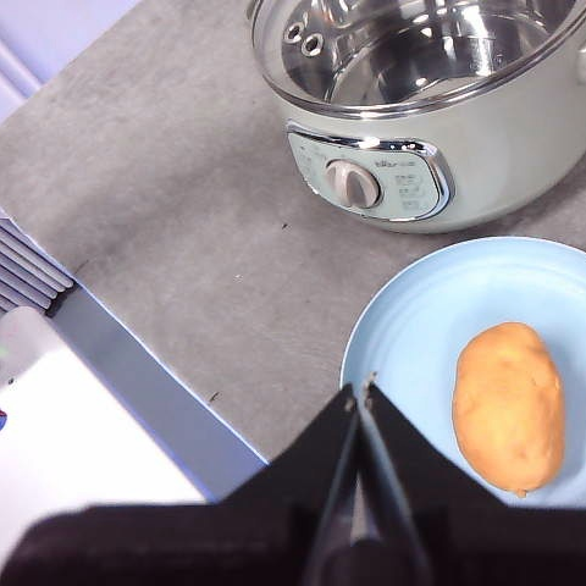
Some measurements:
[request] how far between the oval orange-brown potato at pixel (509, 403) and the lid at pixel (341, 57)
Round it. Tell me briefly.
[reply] Approximately 0.31 metres.
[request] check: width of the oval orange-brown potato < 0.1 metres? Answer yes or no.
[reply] yes
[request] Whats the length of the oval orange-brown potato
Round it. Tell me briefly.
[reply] Somewhere around 0.09 metres.
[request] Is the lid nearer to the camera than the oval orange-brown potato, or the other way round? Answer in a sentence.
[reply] The oval orange-brown potato is nearer.
